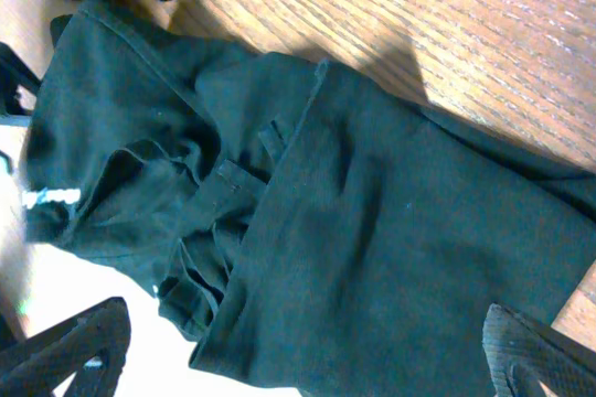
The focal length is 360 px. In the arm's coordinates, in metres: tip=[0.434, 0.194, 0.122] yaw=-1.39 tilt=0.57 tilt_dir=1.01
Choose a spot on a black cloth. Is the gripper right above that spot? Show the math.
Black cloth: at (328, 222)
Going straight down, the gripper lands at: (400, 246)
Error right in the image ~ -0.036 m
Error up in the image ~ 0.015 m
Image right, in the arm's axes = (cos(yaw), sin(yaw)) = (cos(-1.39), sin(-1.39)) = (0.180, -0.984)
Image up, in the arm's axes = (-sin(yaw), cos(yaw)) = (0.984, 0.180)
Move = error right * image right + error up * image up = -0.036 * (0.180, -0.984) + 0.015 * (0.984, 0.180) = (0.008, 0.038) m
Goal = tip + move = (0.434, 0.194) + (0.008, 0.038) = (0.442, 0.232) m
Length of the move = sqrt(0.008**2 + 0.038**2) = 0.039 m
Lined up (within 0.02 m)? 0.039 >= 0.02, so no
